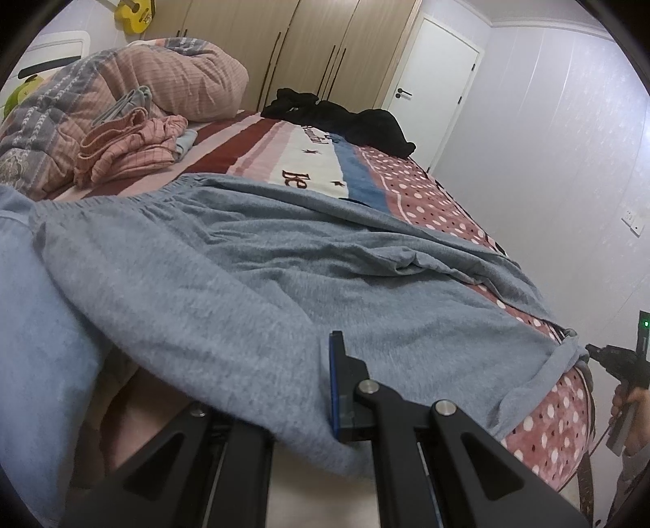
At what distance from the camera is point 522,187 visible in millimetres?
1364

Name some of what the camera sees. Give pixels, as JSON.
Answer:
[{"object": "hem", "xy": [568, 357]}, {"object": "patterned bedspread", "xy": [422, 191]}]

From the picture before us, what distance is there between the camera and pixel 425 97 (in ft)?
6.590

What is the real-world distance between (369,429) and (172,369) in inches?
2.58

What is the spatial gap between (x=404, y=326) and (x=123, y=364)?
0.700 feet

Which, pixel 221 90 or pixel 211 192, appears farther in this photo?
pixel 221 90

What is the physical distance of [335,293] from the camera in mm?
209

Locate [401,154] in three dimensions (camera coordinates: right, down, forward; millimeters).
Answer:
(312, -473, 871)

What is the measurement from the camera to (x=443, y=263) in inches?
11.49

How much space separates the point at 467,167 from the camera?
202.3 cm

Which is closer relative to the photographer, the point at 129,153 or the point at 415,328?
the point at 415,328

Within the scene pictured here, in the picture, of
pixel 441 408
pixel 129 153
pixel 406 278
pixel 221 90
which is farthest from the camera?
pixel 221 90

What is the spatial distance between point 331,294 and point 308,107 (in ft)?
3.308

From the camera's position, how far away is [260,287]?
0.195 m

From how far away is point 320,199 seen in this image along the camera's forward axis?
0.308 m

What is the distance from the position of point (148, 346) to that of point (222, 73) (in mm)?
866

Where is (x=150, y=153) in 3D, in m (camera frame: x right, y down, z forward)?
(-0.287, -0.200, 0.304)

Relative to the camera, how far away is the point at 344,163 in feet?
1.893
